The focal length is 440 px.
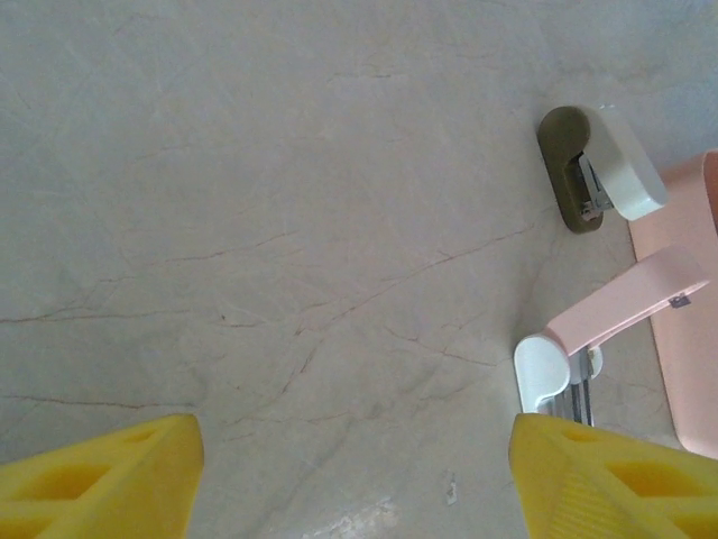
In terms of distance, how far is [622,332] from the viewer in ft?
0.809

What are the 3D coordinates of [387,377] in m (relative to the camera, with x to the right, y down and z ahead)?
(0.013, 0.039, 0.161)

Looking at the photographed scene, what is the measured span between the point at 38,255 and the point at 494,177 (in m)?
0.181

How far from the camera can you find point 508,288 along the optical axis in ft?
0.664

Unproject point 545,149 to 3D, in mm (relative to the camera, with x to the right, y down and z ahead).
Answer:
(101, -63, 229)

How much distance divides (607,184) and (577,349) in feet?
0.290

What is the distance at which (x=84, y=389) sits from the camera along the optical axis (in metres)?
0.113

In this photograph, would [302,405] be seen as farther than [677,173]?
No

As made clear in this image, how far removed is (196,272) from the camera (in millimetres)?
131

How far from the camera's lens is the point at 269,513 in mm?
132

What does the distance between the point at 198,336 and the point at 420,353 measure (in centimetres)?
8.4

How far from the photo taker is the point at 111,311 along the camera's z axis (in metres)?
0.118

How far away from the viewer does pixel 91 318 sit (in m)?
0.116

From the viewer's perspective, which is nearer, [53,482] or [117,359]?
[53,482]

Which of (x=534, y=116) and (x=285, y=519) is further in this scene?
(x=534, y=116)

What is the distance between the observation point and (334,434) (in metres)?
0.147

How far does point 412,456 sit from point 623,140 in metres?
0.173

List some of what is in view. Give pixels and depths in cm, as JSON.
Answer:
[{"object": "stapler", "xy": [611, 320], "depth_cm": 16.0}]
